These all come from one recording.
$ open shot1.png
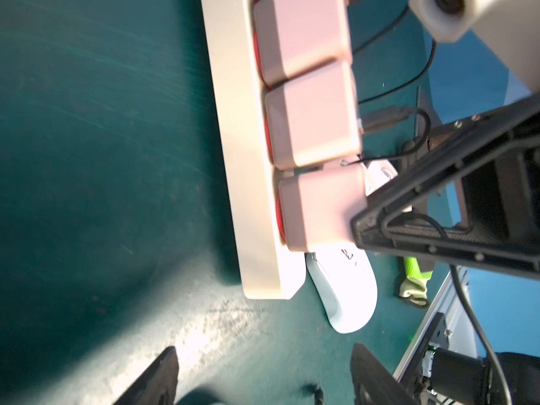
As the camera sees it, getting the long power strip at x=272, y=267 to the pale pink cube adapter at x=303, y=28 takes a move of 1 cm to the right, 11 cm up and 3 cm back.
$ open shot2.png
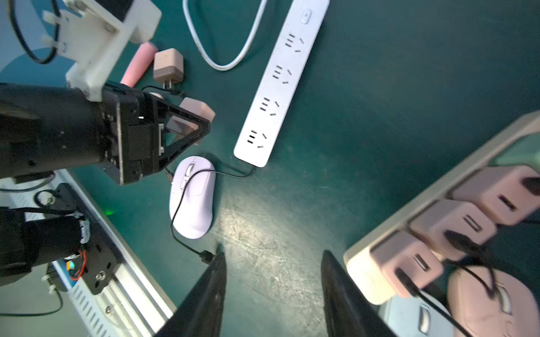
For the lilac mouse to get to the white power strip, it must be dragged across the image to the right.
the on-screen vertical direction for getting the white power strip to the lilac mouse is down
